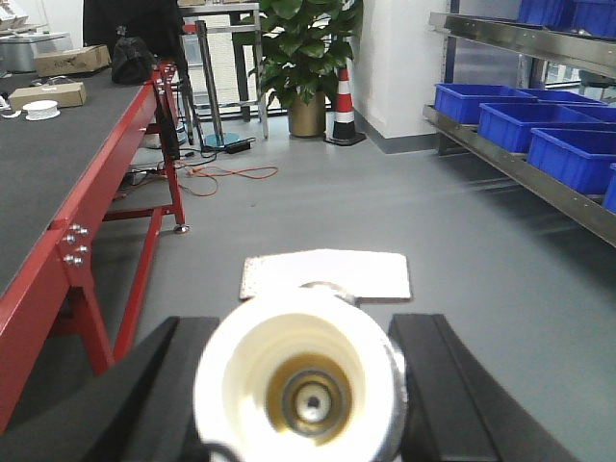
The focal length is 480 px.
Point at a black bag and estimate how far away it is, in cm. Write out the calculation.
Location: (134, 60)
Opposite edges: (131, 84), (136, 36)
Size in pixels = sqrt((136 - 131)^2 + (84 - 36)^2) = 48 px
Physical size ≈ 18.6 cm
Depth = focal length * physical size / size in pixels = 480 * 18.6 / 48 = 186.0 cm
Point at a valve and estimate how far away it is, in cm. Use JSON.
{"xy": [300, 386], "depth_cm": 10.4}
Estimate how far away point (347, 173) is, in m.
2.797
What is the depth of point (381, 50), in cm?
284.8
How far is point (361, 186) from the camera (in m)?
2.646
